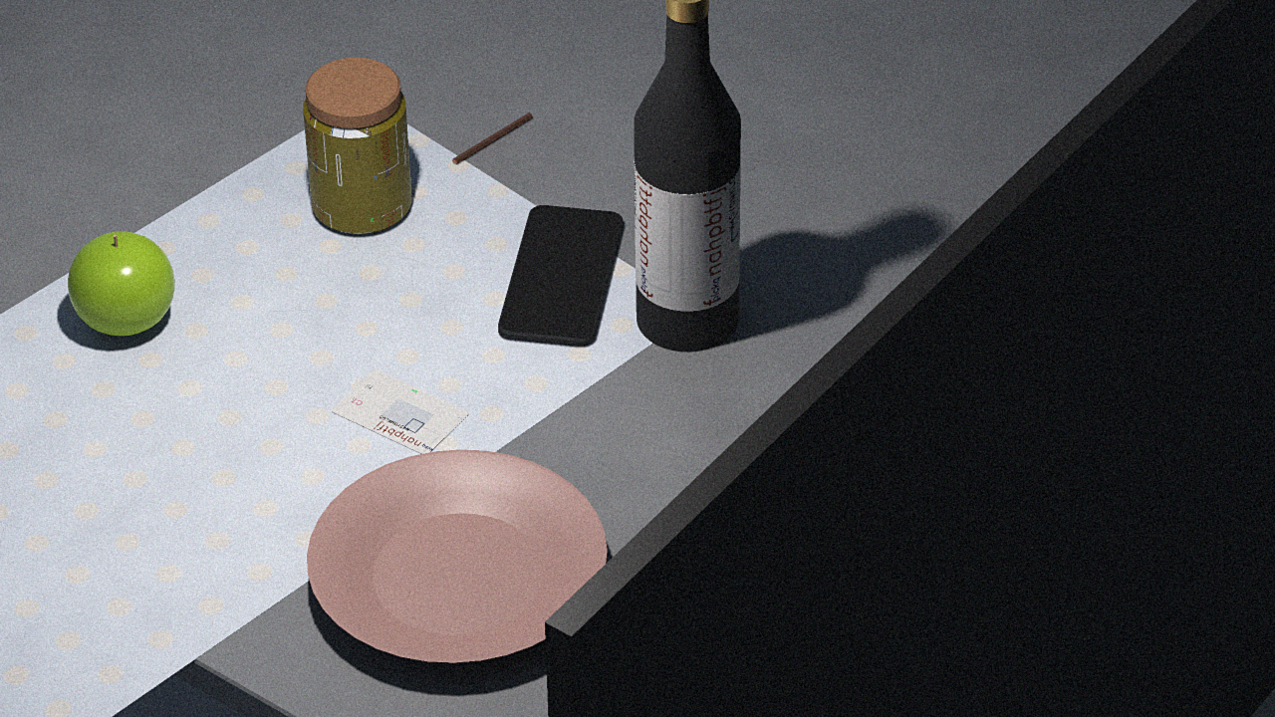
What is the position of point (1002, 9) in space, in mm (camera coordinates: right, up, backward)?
(297, 284, -3097)

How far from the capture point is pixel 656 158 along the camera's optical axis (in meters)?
2.678

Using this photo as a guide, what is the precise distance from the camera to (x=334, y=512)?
2.640 meters

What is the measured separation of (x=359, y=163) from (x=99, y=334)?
0.230 metres

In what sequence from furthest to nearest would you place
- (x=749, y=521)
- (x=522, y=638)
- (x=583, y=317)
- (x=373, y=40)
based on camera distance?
(x=373, y=40) → (x=583, y=317) → (x=522, y=638) → (x=749, y=521)

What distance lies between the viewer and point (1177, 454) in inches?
118.41

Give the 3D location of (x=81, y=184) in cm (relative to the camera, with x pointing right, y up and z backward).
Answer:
(-43.0, 13.4, -294.2)

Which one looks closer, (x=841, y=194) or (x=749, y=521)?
(x=749, y=521)

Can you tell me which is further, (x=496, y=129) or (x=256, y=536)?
(x=496, y=129)

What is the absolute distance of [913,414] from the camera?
253.9cm

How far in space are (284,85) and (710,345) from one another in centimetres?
46.1

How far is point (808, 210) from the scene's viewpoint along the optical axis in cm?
291.1

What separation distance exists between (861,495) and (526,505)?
265 mm

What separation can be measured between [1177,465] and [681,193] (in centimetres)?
55.2

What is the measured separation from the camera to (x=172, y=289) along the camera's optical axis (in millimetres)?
2796

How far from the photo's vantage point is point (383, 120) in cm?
283.2

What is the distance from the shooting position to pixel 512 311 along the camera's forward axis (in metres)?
2.815
